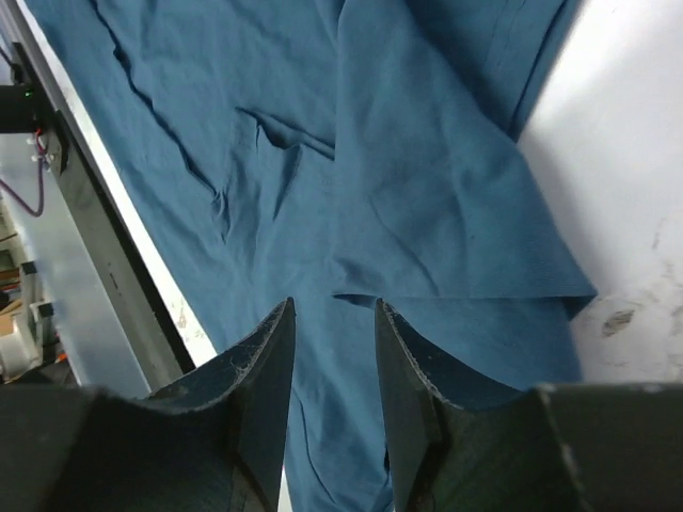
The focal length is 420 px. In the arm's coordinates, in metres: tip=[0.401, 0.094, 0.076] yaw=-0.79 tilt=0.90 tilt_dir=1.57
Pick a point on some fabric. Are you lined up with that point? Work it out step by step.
Fabric: pixel (314, 152)
Spot straight below the gripper: (397, 286)
Offset right in the picture ~ -0.064 m
Offset up in the picture ~ 0.053 m
Picture right, in the arm's axes = (cos(yaw), sin(yaw)) = (cos(-0.79), sin(-0.79)) = (0.704, -0.710)
Picture up, in the arm's axes = (-sin(yaw), cos(yaw)) = (0.710, 0.704)
Move = offset right * picture right + offset up * picture up = -0.064 * (0.704, -0.710) + 0.053 * (0.710, 0.704) = (-0.007, 0.083) m
Goal = tip + move = (0.401, 0.094) + (-0.007, 0.083) = (0.394, 0.177) m
Length of the move = sqrt((-0.007)**2 + 0.083**2) = 0.083 m
Lined up (within 0.02 m)? 0.083 >= 0.02, so no
